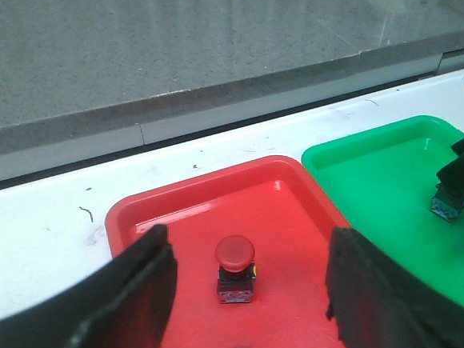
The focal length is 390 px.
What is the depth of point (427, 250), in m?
0.47
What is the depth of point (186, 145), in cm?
61.5
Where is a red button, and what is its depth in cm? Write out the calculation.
Pixel: (235, 249)
Endpoints: (221, 239), (248, 266)
Size in pixels = √((248 − 221)² + (266 − 239)²) = 38 px
Actual size ≈ 3.7 cm
Distance = focal length × actual size ÷ size in pixels = 390 × 3.7 ÷ 38 = 38.0 cm
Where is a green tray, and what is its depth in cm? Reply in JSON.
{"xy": [378, 172], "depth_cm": 57.4}
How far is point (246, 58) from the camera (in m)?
0.63
